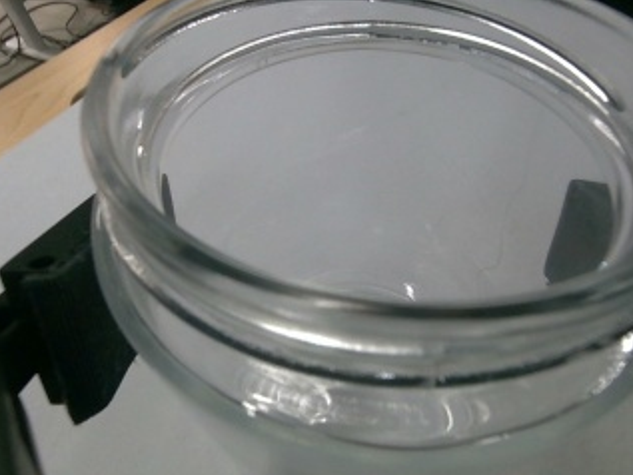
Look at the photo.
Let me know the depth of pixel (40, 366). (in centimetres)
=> Somewhere near 8 cm.
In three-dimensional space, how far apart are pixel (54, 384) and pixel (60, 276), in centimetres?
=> Estimated: 2 cm.
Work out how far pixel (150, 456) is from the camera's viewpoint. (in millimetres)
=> Roughly 162 mm.
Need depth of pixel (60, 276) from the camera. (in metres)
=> Estimated at 0.07 m.
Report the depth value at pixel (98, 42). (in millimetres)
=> Roughly 403 mm.
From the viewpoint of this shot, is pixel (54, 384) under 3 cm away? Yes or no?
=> no
